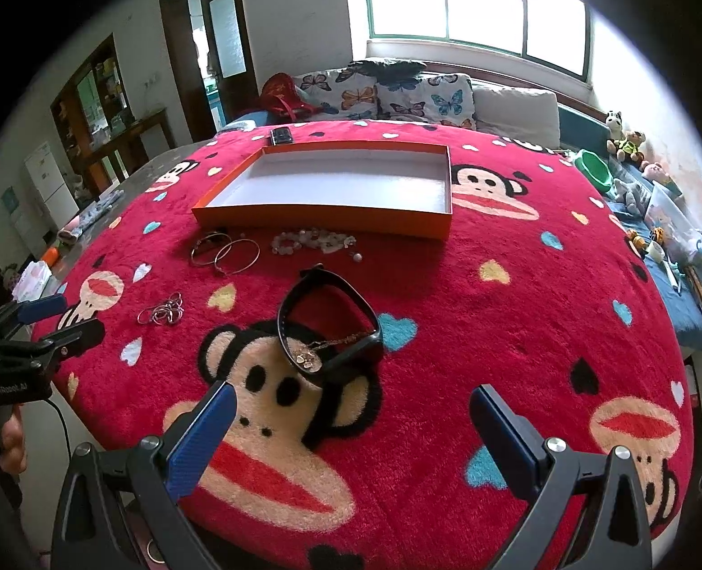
- For the surface at (356, 145) and the surface at (411, 263), how much farther from the camera is the first, in inches? Answer in JSON.
- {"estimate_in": 5.7}
- Say the depth of the surface at (502, 229). Use inches. Answer in JSON.
- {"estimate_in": 10.2}
- Report the point-to-point distance between the surface at (251, 138) and the surface at (250, 483). Use inches. Answer in JSON.
- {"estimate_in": 25.9}
